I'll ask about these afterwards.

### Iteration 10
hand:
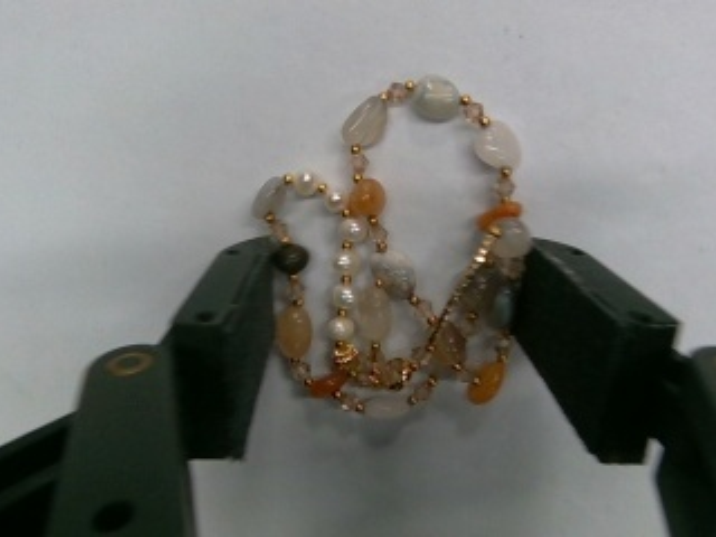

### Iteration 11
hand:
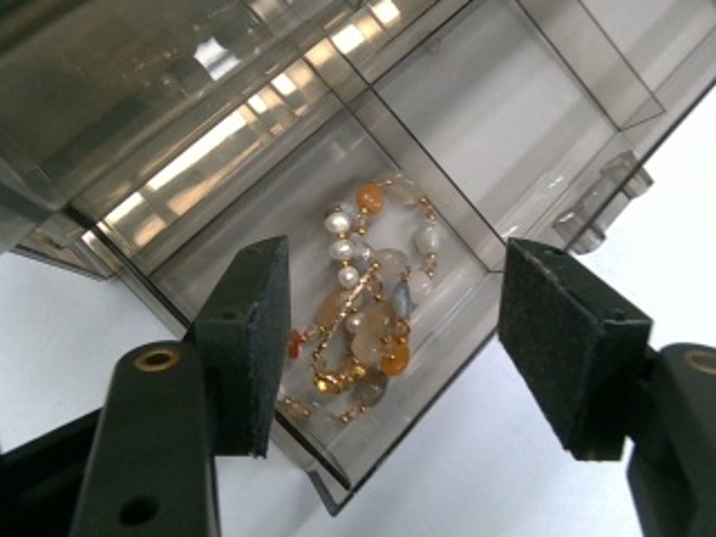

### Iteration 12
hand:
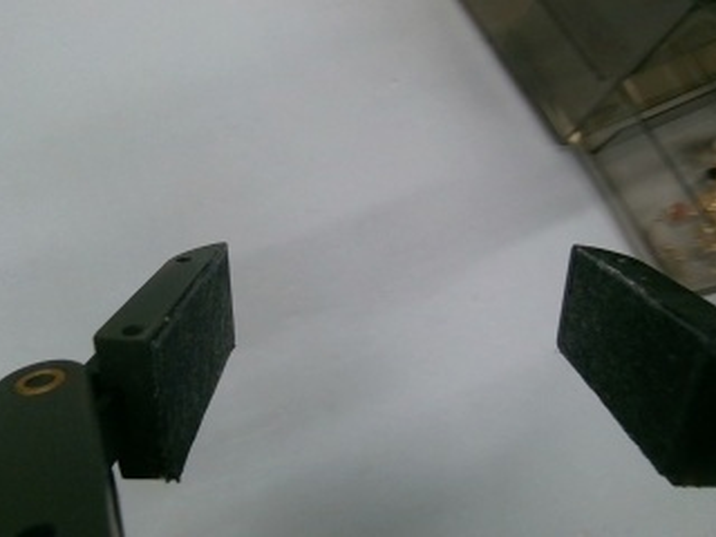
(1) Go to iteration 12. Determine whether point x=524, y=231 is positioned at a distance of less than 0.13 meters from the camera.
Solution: Nope
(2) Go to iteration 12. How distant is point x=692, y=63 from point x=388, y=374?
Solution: 0.195 meters
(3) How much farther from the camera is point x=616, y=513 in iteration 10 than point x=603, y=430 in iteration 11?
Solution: 0.039 meters
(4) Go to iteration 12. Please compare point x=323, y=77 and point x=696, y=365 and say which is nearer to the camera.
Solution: Point x=696, y=365
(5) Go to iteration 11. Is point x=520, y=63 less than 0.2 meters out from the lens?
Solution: Yep
